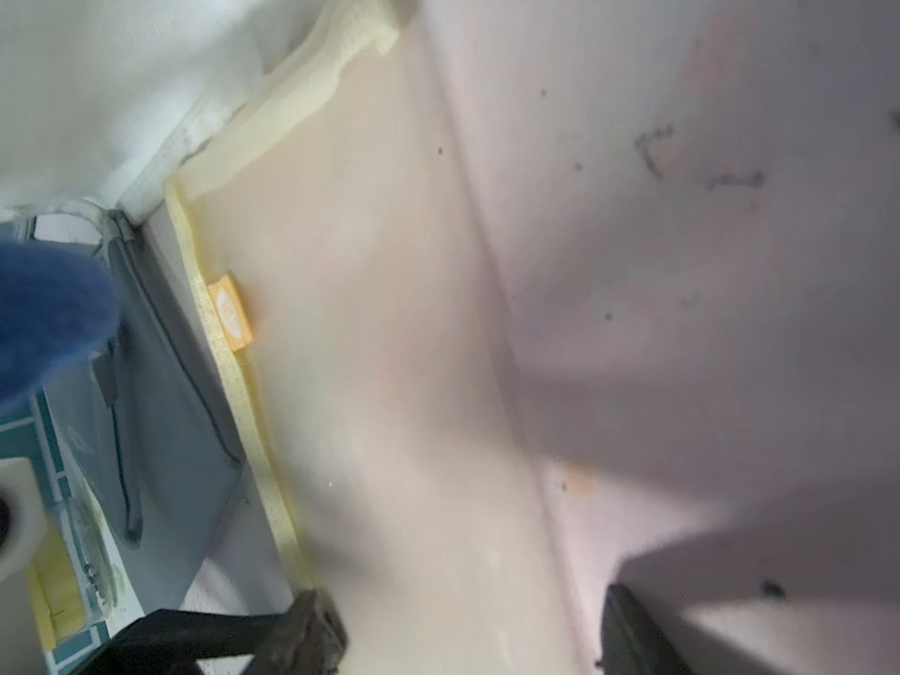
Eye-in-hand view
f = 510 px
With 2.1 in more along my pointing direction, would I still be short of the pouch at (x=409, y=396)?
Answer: no
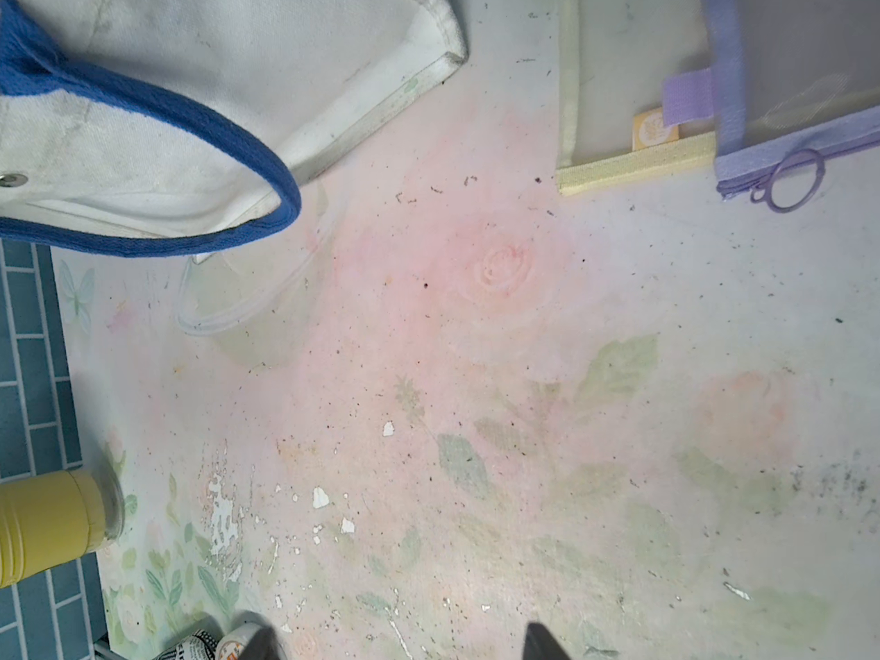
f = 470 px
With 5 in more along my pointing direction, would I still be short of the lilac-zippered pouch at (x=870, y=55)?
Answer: yes
